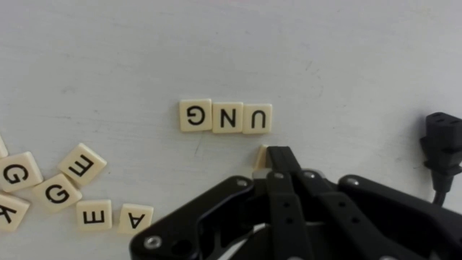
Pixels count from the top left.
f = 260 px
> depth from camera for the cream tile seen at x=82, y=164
Roughly 15.0 centimetres.
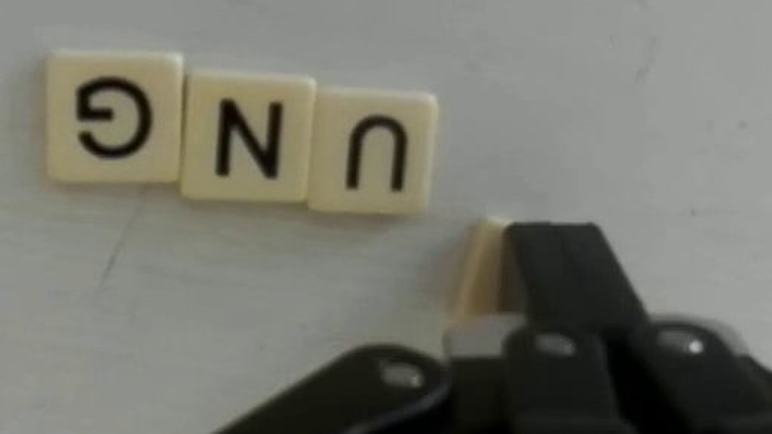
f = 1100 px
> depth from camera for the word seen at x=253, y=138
Roughly 16.1 centimetres.
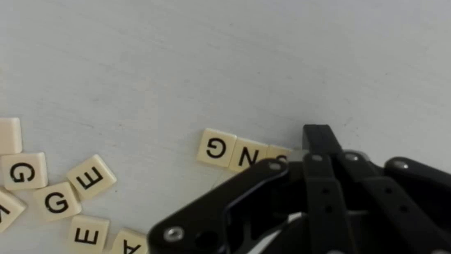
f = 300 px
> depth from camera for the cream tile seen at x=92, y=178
Roughly 16.2 centimetres.
